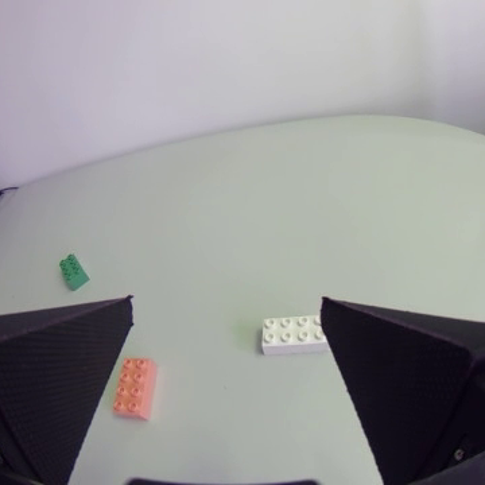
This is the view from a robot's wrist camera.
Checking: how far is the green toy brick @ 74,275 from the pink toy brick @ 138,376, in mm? 213mm
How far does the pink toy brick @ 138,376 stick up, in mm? 23mm
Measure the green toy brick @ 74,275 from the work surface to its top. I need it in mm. 23mm
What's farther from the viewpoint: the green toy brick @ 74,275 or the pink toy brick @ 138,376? The green toy brick
